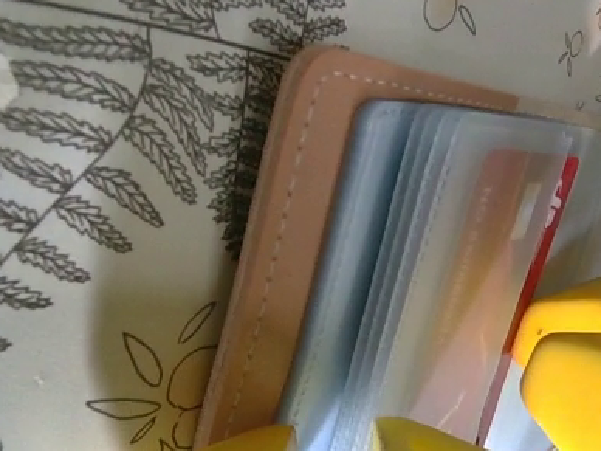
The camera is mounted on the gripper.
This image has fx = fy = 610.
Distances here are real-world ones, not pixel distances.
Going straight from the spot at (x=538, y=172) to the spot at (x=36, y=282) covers 9 cm.
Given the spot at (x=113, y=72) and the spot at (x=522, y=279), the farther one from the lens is the spot at (x=522, y=279).
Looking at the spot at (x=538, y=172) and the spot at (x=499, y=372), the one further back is the spot at (x=499, y=372).
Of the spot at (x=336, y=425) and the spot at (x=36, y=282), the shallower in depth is the spot at (x=36, y=282).
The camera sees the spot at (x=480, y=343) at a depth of 12 cm.
